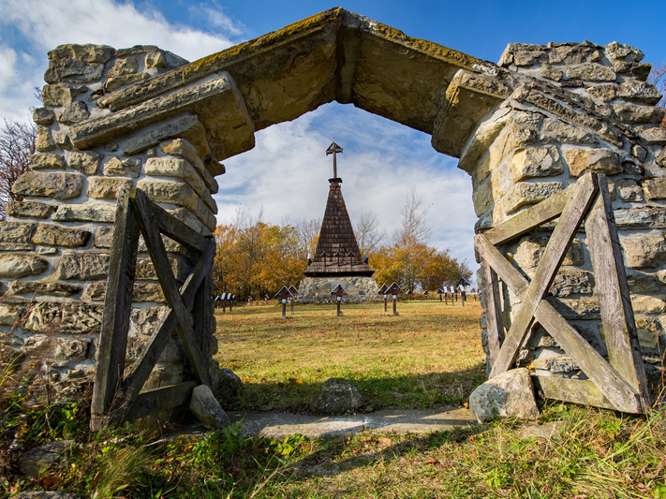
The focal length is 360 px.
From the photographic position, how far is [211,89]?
3.27m

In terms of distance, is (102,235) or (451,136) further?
(451,136)

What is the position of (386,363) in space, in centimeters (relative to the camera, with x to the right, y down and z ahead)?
(81, 171, 540)

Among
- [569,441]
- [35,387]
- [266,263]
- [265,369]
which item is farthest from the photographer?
[266,263]

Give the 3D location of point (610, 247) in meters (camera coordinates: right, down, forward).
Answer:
(1.73, -0.01, 2.18)

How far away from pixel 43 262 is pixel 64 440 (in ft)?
4.70

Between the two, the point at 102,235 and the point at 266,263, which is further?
the point at 266,263

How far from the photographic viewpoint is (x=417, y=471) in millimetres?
2041

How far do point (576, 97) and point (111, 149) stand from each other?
13.7 ft

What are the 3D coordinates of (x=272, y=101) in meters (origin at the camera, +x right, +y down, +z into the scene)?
(-0.62, -1.53, 3.77)

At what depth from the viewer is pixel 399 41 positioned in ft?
10.9

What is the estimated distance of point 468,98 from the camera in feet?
11.1

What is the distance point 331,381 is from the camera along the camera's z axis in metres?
3.40

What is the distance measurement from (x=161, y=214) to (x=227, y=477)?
1743mm

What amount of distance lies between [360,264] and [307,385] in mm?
18222

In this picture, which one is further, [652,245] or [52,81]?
[52,81]

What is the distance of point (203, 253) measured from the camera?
337cm

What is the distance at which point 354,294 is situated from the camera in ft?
71.3

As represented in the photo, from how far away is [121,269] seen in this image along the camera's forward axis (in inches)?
91.5

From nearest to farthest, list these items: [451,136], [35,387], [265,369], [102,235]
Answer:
1. [35,387]
2. [102,235]
3. [451,136]
4. [265,369]

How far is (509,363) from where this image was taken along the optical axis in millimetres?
2783

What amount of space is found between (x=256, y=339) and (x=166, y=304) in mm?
7050

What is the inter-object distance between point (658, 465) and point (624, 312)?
0.82 m
